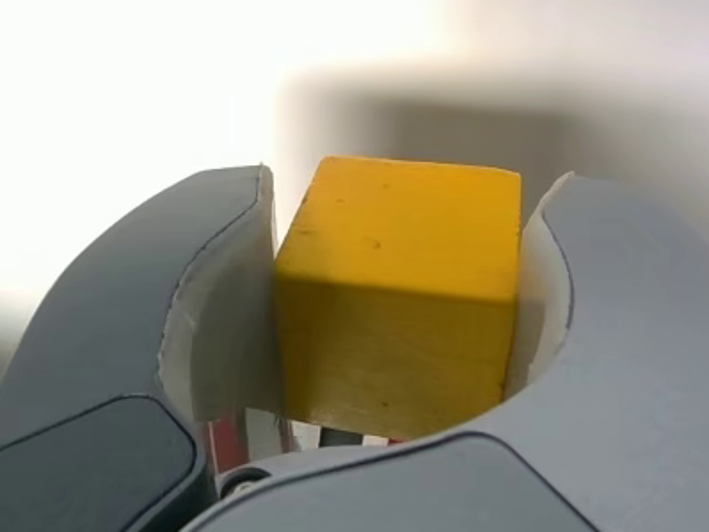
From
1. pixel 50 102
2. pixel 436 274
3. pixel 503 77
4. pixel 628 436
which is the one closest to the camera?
pixel 628 436

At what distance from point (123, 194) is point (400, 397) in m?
0.152

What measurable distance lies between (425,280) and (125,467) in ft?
0.190

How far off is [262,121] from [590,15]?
95 millimetres

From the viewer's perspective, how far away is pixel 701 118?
19.1cm

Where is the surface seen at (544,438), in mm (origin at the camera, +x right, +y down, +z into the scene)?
(17, 15, 65)

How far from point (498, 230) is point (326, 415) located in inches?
1.80

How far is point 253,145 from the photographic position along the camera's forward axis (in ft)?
0.710

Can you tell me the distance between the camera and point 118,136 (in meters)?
0.222

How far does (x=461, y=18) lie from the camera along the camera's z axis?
0.184 metres

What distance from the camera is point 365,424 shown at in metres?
0.129

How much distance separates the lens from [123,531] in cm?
6.2

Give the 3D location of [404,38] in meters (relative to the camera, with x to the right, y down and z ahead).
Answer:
(0.013, -0.062, 0.189)

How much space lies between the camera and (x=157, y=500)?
6.5cm

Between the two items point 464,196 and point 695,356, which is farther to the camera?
point 464,196

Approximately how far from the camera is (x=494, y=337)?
111 millimetres

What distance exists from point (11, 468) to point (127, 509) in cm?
1.4

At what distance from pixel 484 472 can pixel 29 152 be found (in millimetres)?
219

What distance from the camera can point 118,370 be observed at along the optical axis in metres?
0.077

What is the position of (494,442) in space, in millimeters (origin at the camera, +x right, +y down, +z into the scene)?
(12, 16, 64)

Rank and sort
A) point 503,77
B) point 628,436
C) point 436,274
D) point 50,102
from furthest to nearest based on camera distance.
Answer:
point 50,102 → point 503,77 → point 436,274 → point 628,436

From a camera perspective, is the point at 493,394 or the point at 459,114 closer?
the point at 493,394

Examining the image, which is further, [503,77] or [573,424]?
[503,77]
